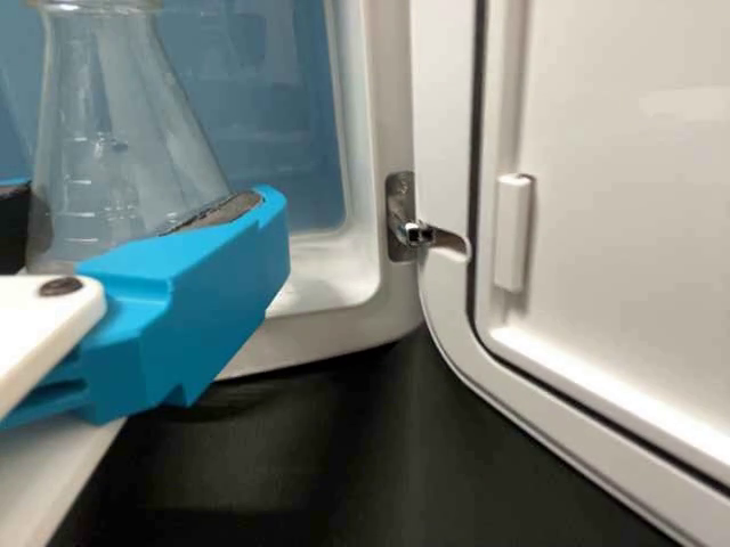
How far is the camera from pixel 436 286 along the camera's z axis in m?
0.18

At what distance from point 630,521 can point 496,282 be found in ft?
0.23

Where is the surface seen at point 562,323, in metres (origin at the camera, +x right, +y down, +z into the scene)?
(0.056, 0.014, 0.138)

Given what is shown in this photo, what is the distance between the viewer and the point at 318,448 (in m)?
0.16

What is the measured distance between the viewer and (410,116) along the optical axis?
16.9cm

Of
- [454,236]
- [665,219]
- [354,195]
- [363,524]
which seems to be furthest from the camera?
[354,195]

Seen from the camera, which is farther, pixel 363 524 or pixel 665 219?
pixel 363 524

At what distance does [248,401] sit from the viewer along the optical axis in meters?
0.19

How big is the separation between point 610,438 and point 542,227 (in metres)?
0.06

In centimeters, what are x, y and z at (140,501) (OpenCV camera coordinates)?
(-6.7, 7.0, 15.4)

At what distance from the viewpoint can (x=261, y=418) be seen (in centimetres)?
18.0

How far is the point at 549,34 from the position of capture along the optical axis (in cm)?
11.8

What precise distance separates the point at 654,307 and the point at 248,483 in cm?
12.3

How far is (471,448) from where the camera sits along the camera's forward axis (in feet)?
0.51

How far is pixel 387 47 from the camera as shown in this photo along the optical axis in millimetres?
160

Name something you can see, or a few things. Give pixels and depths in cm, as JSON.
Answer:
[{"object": "hinge latch", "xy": [420, 233], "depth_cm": 17.3}]

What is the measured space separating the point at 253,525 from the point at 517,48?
0.478 ft

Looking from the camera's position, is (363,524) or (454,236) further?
(454,236)
